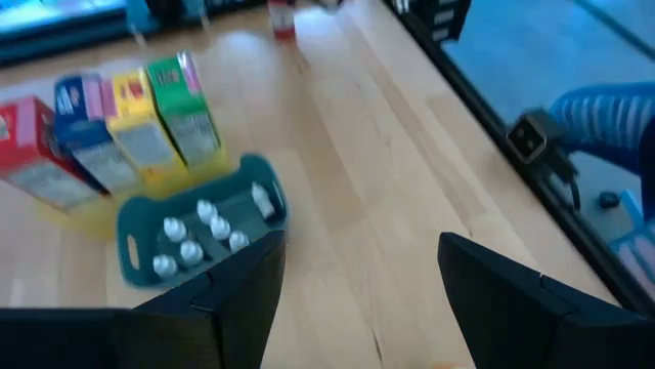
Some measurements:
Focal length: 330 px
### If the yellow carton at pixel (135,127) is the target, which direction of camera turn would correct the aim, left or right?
left

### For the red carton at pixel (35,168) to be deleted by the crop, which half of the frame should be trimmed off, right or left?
left

